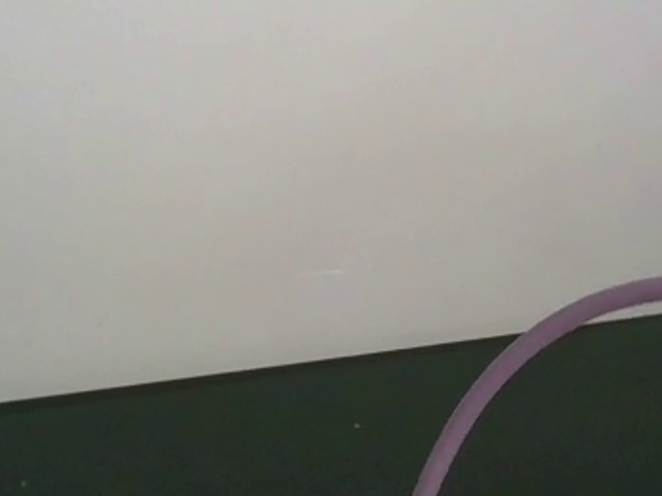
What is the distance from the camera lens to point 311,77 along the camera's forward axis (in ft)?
1.92

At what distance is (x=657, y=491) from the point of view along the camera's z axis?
56.9 cm

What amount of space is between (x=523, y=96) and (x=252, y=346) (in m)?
0.33

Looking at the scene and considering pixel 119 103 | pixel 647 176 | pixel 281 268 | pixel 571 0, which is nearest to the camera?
pixel 119 103

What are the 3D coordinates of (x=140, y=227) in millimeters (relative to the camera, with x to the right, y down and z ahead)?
(-153, -15, 611)

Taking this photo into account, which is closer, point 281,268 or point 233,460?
point 233,460

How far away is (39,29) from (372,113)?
24.9cm

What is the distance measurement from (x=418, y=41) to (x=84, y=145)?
0.26 meters

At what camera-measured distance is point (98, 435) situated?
1.959ft

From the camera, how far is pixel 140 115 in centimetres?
56.6

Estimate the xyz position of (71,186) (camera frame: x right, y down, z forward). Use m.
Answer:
(-0.196, -0.046, 0.580)

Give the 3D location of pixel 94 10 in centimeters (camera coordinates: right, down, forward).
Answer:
(-15.8, -15.8, 52.3)

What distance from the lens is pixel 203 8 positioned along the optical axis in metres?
0.54

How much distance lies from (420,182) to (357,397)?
19.6cm

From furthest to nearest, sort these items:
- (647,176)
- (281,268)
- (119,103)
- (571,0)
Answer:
(647,176) > (281,268) > (571,0) > (119,103)

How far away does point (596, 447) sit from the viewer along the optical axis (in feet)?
2.00

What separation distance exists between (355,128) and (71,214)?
0.23m

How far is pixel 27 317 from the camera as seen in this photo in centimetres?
62.6

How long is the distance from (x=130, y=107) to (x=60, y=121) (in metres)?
0.05

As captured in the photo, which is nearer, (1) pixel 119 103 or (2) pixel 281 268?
(1) pixel 119 103

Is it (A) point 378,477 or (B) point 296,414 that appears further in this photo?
(B) point 296,414

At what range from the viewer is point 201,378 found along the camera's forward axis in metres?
0.67

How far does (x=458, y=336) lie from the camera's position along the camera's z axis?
0.76 meters
